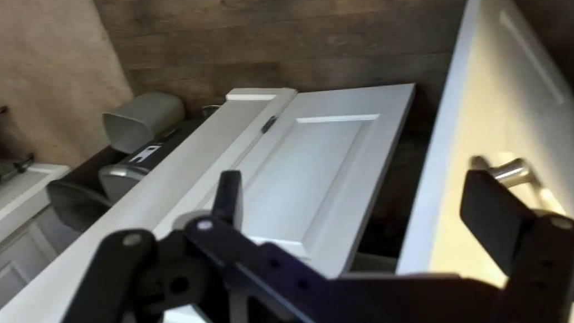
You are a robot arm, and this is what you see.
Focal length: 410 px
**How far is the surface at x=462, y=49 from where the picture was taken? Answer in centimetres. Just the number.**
69.6

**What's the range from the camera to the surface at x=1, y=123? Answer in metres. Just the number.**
2.803

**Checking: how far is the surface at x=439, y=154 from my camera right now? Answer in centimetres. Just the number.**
46.0

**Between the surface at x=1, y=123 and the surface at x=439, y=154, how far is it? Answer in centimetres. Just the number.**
320.0

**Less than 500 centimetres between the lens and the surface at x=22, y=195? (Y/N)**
Y.

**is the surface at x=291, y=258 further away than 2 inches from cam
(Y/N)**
Y.

